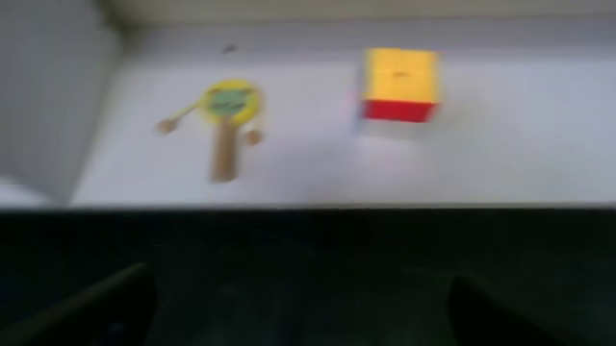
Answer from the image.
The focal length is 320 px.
The distance from the fingertips to the rattle drum near (226, 114) is 22.4 cm.
